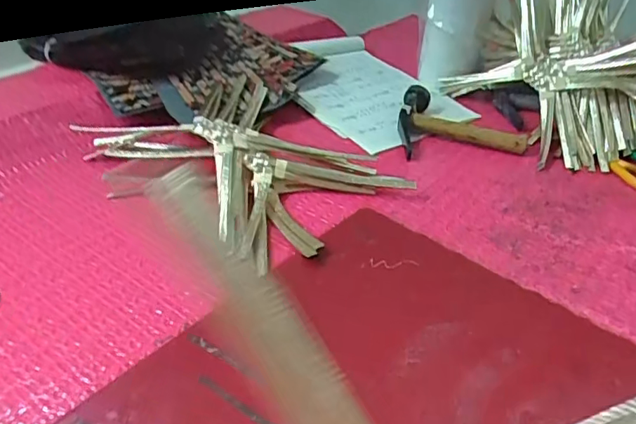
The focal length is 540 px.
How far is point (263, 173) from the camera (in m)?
0.525
